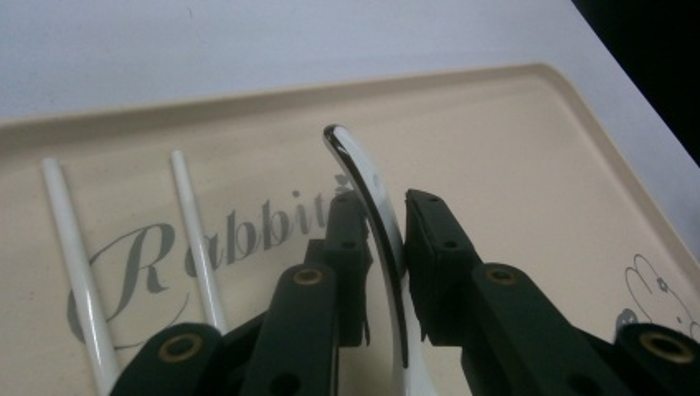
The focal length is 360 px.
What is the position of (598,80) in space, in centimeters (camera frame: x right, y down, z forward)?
(25.6, -12.2, 36.7)

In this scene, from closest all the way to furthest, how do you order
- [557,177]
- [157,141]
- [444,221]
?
[444,221]
[157,141]
[557,177]

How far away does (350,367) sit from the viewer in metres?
0.12

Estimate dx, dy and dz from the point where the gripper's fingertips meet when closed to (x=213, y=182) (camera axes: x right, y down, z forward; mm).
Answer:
(-58, -13, 12)

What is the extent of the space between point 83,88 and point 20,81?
0.052ft

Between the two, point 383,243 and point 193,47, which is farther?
point 193,47

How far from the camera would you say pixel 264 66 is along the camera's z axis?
0.534 feet

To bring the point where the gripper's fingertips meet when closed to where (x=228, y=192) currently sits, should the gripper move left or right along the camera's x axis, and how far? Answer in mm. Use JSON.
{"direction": "left", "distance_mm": 53}

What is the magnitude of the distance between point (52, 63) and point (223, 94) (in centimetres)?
5.5

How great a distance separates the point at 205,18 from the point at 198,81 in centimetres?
3.6

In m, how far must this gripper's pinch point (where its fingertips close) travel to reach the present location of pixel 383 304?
0.03

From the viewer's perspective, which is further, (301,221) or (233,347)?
(301,221)

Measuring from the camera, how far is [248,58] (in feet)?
0.53

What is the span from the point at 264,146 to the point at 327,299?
0.300 ft

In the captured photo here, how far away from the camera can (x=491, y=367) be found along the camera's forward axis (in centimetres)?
6.3

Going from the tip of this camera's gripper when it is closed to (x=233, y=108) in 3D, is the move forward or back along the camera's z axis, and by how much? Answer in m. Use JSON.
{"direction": "forward", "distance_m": 0.023}

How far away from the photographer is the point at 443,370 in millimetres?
139

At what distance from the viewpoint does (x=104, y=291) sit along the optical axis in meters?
0.10

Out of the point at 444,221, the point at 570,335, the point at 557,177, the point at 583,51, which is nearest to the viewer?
the point at 570,335

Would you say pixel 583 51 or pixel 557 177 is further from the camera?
pixel 583 51

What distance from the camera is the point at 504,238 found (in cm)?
18.9

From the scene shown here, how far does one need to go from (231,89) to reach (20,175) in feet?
0.25

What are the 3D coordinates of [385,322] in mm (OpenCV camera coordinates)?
(13, 46, 132)

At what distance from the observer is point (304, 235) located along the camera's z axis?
0.13 m

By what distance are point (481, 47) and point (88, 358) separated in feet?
0.96

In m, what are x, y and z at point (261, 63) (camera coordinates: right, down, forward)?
(-0.040, -0.061, 0.163)

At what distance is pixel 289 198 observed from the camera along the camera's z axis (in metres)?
0.14
